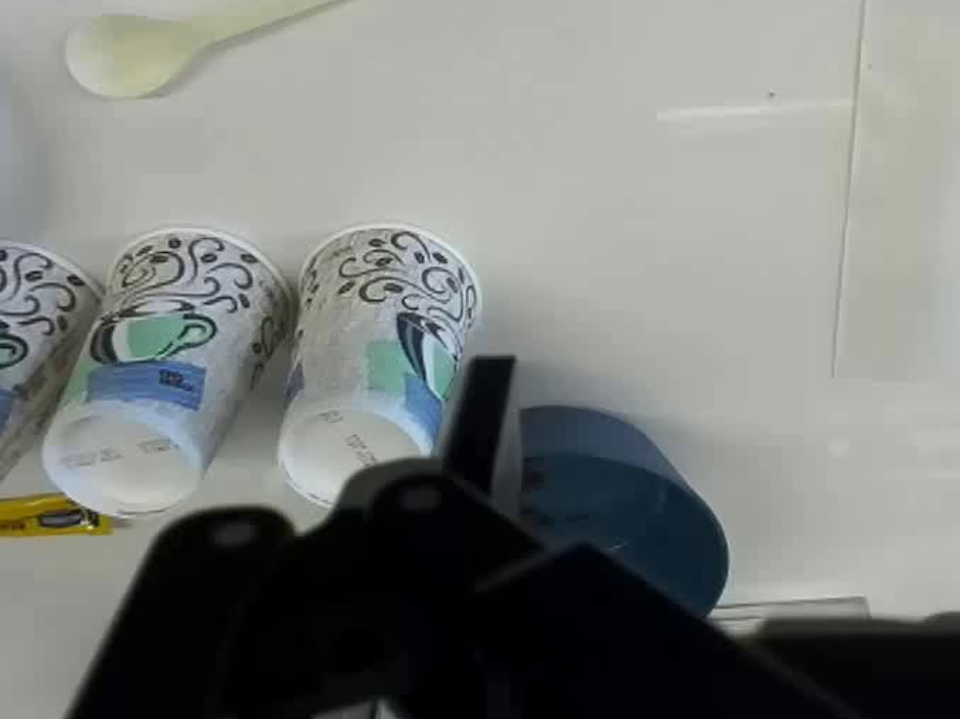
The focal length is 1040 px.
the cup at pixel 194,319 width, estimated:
6.9 centimeters.
